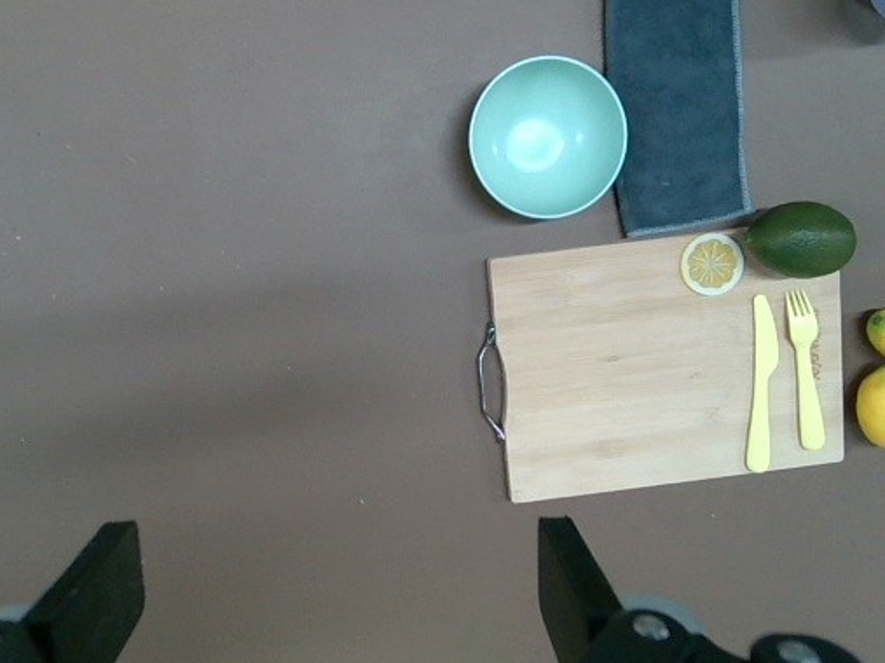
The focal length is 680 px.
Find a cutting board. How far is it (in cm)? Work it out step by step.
Position in the image: (629, 369)
Edge pixels: (504, 379), (841, 340)
Size in pixels = √((841 - 504)² + (379 - 340)²) = 339 px
Actual size ≈ 32.3 cm
Distance from the camera = focal length × actual size / size in pixels = 680 × 32.3 / 339 = 64.8 cm
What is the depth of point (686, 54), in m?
0.599
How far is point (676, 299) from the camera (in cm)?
62.0
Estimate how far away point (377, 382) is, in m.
0.629
